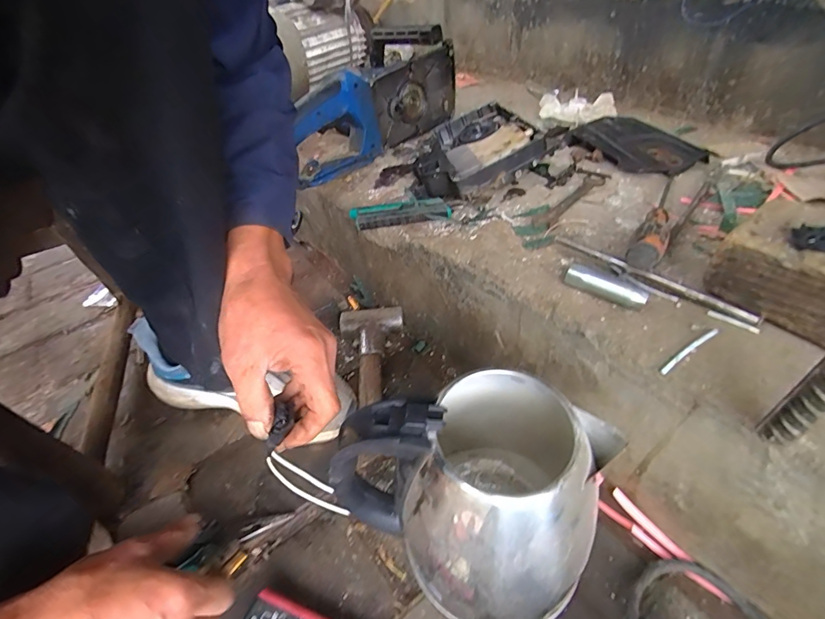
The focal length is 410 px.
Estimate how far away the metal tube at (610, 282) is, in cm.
37.0
